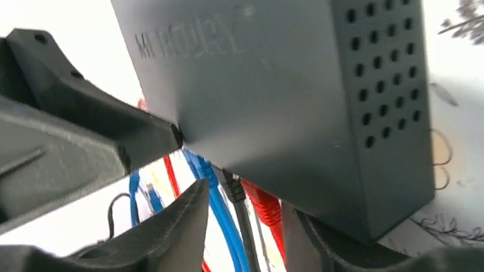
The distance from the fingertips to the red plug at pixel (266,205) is 1.2 centimeters.
